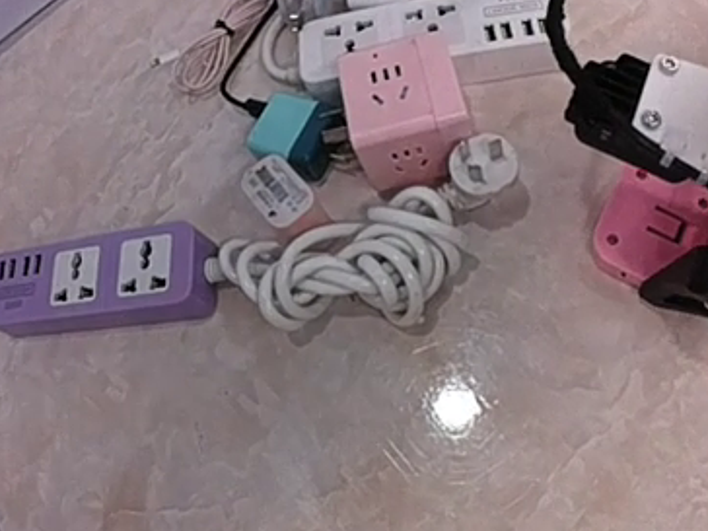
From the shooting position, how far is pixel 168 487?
0.359 meters

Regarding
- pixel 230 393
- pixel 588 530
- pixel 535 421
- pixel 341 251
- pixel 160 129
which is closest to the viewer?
pixel 588 530

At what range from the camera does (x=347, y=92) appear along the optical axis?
13.55 inches

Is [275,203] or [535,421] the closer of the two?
[535,421]

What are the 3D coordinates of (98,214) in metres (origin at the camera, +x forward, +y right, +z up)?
(0.434, -0.169, 0.034)

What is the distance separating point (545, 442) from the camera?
319mm

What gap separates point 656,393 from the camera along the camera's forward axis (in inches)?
12.32

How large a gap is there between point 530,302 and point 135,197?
25.5 cm

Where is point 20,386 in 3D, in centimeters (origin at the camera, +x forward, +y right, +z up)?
(40.6, -21.7, -7.6)

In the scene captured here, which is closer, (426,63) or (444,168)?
(426,63)

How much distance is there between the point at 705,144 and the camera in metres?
0.218

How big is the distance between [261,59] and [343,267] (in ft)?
0.572

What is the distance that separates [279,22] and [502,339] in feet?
0.840

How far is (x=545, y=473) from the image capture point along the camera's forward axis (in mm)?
314

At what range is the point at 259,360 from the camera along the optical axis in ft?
1.217

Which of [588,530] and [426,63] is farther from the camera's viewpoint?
[426,63]

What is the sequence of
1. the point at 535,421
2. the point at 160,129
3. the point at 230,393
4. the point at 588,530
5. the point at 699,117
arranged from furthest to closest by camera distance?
the point at 160,129 → the point at 230,393 → the point at 535,421 → the point at 588,530 → the point at 699,117

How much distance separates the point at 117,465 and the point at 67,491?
0.134ft

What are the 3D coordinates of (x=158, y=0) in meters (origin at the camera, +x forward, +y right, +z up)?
(0.491, -0.151, 0.205)

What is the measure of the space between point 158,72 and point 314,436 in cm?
28.0

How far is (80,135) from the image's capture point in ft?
1.522

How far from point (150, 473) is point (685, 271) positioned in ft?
0.972

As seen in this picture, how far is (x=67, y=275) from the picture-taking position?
38.6 cm
